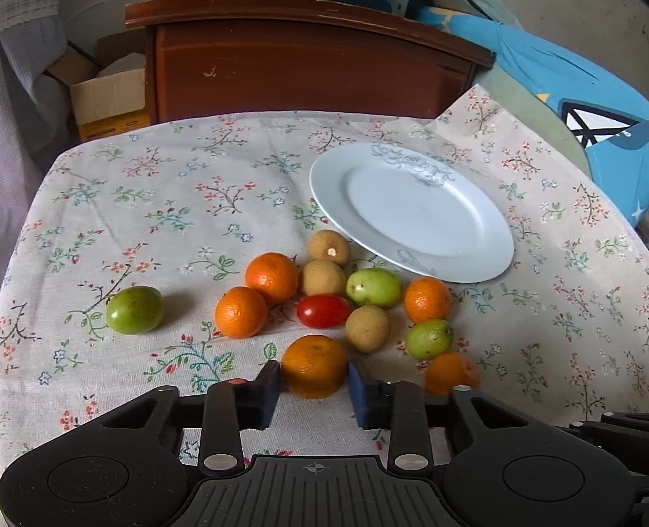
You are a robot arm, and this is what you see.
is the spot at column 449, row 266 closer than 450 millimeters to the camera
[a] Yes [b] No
a
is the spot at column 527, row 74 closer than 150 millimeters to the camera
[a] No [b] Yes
a
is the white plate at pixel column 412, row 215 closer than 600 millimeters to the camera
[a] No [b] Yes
b
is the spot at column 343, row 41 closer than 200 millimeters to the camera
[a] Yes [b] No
b
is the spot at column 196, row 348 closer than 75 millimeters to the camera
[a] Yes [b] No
b
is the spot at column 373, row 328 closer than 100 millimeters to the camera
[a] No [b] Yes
a
